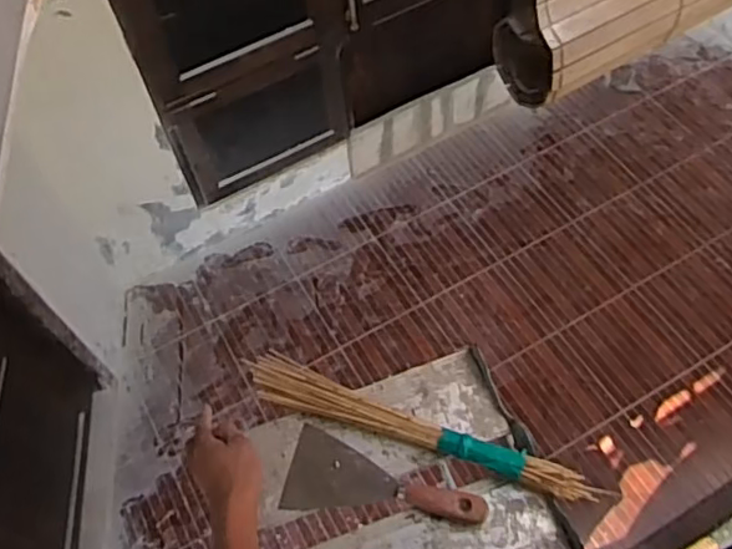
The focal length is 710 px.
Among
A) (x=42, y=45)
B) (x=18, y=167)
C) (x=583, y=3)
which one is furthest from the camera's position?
(x=18, y=167)

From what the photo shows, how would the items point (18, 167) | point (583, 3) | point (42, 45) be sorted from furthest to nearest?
point (18, 167), point (42, 45), point (583, 3)

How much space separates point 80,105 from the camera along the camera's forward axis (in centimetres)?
253.3

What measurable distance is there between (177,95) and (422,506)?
2372mm

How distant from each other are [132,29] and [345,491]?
214.7 centimetres

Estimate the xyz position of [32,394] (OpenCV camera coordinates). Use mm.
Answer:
(-1201, 431, 2534)

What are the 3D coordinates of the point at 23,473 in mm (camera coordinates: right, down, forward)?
(-1210, 703, 2480)

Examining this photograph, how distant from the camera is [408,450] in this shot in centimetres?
74.6

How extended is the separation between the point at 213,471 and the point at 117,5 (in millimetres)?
2045

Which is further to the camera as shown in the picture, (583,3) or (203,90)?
(203,90)

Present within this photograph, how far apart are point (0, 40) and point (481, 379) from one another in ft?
1.969

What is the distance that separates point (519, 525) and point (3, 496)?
2.183 m

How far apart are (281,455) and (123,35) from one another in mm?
2082

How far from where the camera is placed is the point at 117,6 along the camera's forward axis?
7.571 ft

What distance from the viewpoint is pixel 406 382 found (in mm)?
789

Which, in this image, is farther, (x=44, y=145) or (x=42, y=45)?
(x=44, y=145)

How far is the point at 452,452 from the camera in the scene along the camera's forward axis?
0.722 m

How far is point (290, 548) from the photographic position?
27.31 inches

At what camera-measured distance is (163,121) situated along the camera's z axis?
2820 mm

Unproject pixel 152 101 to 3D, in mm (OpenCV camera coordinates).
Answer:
(-821, -665, 2704)

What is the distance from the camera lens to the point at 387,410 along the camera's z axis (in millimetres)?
740

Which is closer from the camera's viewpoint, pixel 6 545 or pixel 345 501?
pixel 345 501

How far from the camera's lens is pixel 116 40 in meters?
2.411
